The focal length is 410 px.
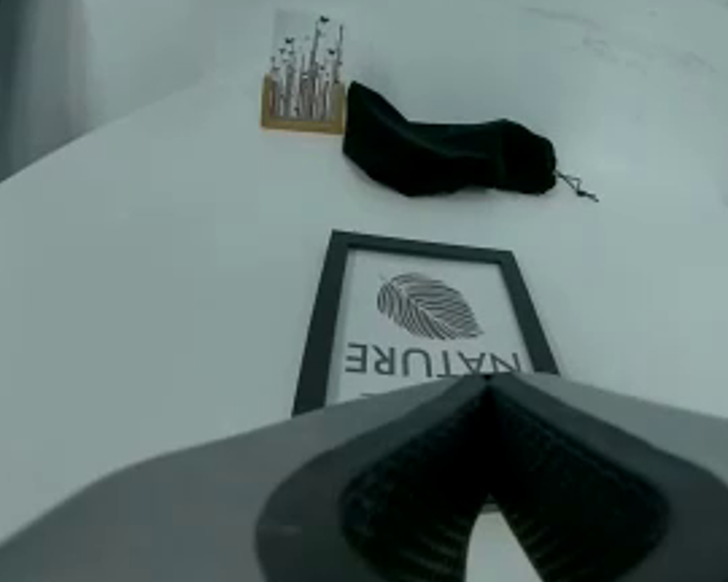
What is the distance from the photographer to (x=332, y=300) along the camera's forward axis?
279 millimetres

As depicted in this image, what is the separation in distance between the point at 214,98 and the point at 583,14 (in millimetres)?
538

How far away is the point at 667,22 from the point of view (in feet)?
1.22

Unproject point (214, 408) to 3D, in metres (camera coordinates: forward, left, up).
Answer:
(0.229, 0.080, -0.064)

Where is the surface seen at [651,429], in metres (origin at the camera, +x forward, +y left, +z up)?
(0.069, -0.053, -0.031)

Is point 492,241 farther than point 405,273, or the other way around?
point 492,241

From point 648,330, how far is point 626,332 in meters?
0.03

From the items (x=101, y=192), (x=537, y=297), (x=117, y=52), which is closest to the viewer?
(x=537, y=297)

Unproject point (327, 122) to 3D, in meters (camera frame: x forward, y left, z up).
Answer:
(0.503, 0.054, 0.213)

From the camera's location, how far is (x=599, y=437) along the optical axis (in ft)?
0.23

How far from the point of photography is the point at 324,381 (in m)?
0.23

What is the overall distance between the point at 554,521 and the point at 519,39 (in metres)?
0.56

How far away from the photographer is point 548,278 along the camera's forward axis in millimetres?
338

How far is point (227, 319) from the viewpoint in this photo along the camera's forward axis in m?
0.27

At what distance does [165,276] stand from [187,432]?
0.12m

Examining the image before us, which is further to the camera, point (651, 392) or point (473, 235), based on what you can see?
point (473, 235)

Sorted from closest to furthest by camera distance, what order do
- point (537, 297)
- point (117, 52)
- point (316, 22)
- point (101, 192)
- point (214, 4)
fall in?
point (537, 297), point (101, 192), point (316, 22), point (214, 4), point (117, 52)

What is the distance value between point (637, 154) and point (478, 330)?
0.48m

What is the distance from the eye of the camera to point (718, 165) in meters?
0.49

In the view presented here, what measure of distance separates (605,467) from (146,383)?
23.3 cm

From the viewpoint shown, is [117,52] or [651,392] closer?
[651,392]

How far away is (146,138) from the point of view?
0.43 meters

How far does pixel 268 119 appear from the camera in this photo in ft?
1.61
